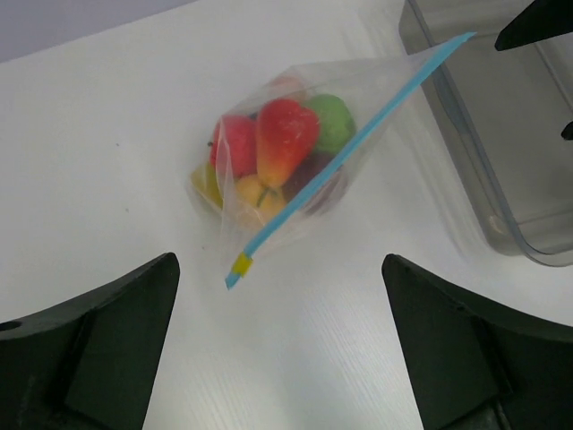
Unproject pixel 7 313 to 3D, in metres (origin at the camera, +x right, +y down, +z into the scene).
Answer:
(-0.312, 0.106, 0.385)

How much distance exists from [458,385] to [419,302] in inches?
1.14

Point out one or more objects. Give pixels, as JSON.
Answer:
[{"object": "light-blue zipper", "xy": [354, 143]}, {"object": "food", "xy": [285, 148]}]

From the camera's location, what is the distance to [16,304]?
388 millimetres

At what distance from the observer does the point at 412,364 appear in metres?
0.119

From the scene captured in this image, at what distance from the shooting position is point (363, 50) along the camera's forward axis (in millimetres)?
516

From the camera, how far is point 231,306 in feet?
1.318

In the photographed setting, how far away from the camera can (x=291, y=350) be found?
0.392 meters

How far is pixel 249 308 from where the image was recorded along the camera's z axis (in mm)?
402

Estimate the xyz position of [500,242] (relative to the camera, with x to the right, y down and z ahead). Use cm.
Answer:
(25.7, 2.9, 41.9)

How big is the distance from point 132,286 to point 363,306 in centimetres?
34.6

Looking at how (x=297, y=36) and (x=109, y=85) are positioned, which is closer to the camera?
(x=109, y=85)

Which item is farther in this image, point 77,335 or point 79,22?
point 79,22

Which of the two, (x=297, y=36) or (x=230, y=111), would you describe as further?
(x=297, y=36)

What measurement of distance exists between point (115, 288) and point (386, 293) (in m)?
0.364

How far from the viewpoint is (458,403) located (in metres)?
0.087

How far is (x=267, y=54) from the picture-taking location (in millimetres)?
504

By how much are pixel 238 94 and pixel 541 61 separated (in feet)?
1.528
